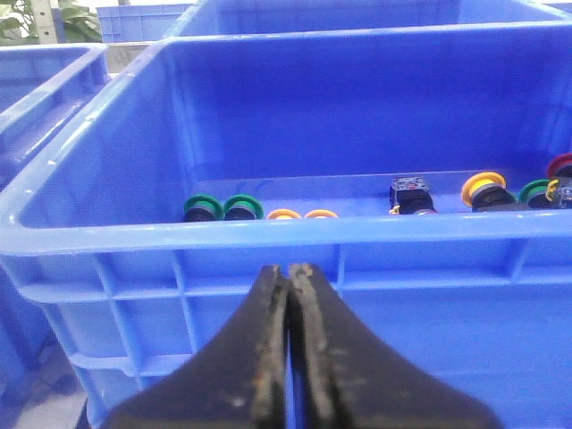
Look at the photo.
From the lens, the smooth-walled crate seen at <268, 229> is about seventeen centimetres away.
Of the point at <536, 331> and the black switch block seen at <411, 194>, the one sitting further away is the black switch block seen at <411, 194>.
Comparing the point at <302, 339> with the point at <543, 311>, the nearer to the camera is the point at <302, 339>.
